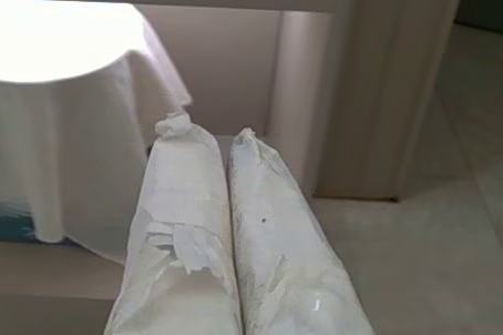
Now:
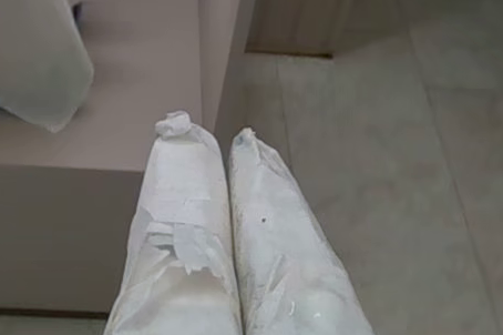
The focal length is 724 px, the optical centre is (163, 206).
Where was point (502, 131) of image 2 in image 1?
out of view
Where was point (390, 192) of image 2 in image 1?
out of view
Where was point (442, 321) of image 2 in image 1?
out of view
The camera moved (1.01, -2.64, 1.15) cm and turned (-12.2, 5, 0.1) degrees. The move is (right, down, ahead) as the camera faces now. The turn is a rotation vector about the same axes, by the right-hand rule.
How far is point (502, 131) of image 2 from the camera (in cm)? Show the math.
Same point in image 1: out of view, so can't triangulate
Depth ≈ 152.1 cm
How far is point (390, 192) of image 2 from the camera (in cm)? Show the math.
Same point in image 1: out of view, so can't triangulate
Depth ≈ 140.5 cm
